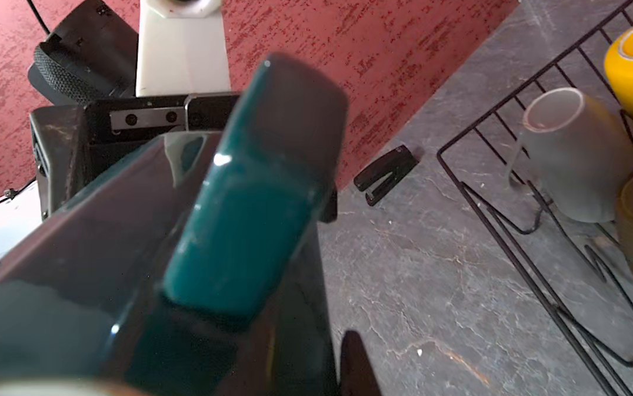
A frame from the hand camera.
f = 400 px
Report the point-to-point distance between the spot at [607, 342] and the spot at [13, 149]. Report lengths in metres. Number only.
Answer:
0.795
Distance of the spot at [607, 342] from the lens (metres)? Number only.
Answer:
0.352
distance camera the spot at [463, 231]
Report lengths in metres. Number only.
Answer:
0.511
